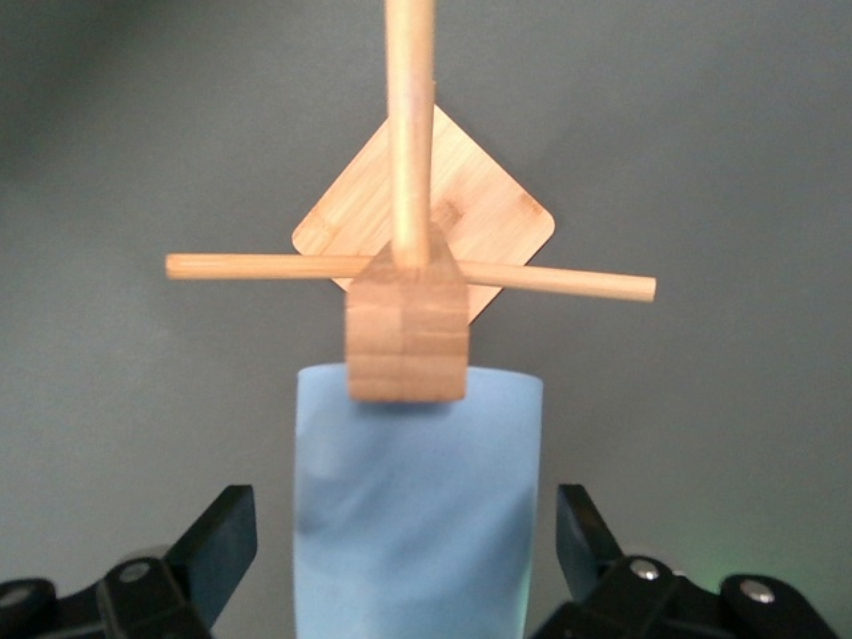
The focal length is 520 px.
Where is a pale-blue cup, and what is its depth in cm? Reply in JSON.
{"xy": [413, 545], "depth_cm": 13.1}
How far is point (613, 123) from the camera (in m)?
0.425
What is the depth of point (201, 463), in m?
0.482
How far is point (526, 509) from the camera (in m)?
0.146
